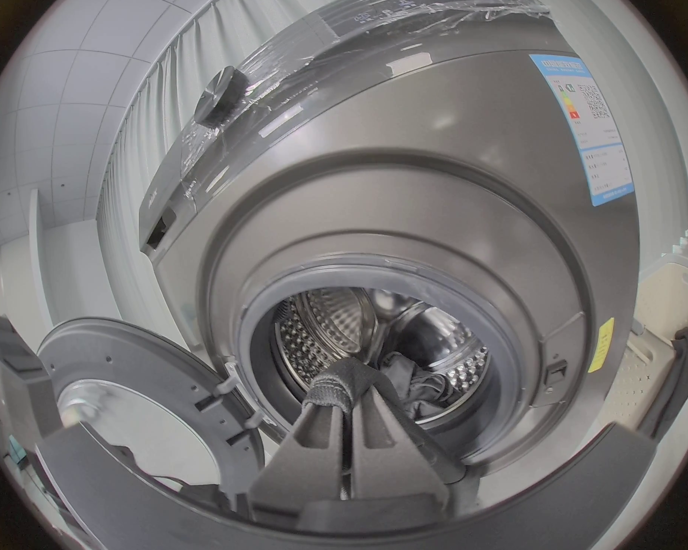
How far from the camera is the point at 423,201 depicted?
10.9 centimetres

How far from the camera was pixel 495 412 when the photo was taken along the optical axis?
0.427 feet

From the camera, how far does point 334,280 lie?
0.141 m

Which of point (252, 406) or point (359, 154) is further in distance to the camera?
point (252, 406)

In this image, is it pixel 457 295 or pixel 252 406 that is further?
pixel 252 406

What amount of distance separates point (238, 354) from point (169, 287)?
0.505ft

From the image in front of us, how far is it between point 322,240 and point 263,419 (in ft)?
1.042

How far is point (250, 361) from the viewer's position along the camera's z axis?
0.216m

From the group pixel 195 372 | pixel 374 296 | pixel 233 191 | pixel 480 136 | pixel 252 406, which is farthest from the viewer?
pixel 374 296

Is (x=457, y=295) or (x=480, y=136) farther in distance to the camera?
(x=457, y=295)

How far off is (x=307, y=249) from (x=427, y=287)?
93mm

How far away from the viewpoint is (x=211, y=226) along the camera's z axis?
0.163 metres

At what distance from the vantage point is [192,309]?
8.75 inches

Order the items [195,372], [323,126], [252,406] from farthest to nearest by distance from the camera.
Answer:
[252,406] > [195,372] > [323,126]

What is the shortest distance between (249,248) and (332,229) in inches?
3.43

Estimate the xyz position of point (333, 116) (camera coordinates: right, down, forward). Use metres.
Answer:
(-0.007, -0.101, 0.101)

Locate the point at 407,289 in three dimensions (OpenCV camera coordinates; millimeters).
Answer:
(42, 9, 125)

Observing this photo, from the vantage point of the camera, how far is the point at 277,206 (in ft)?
0.476

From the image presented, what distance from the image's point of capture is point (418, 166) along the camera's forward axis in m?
0.101

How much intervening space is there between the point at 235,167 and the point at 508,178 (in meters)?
0.193

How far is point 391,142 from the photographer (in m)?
0.098

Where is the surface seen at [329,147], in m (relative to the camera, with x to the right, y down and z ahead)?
(-0.009, -0.081, 0.109)

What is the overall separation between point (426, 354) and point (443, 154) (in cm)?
49.5
